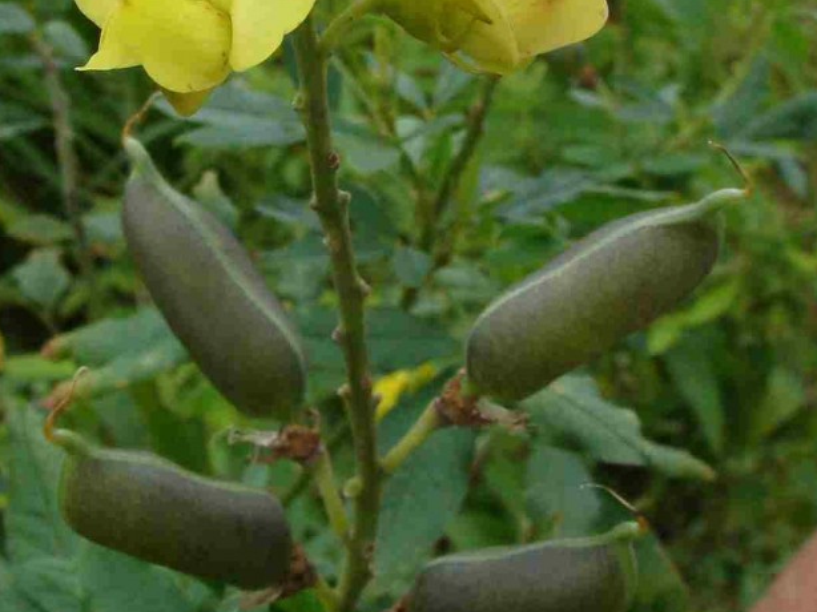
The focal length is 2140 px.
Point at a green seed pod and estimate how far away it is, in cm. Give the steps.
Location: (210, 294)
Edges: (124, 140), (290, 411)
Size in the image = √((290 − 124)² + (411 − 140)²) = 318 px
Physical size ≈ 4.2 cm
Distance from the camera = focal length × physical size ÷ size in the image = 2140 × 4.2 ÷ 318 = 28.3 cm
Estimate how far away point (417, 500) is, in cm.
32.9
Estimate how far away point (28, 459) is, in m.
0.360
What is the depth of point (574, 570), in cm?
28.1
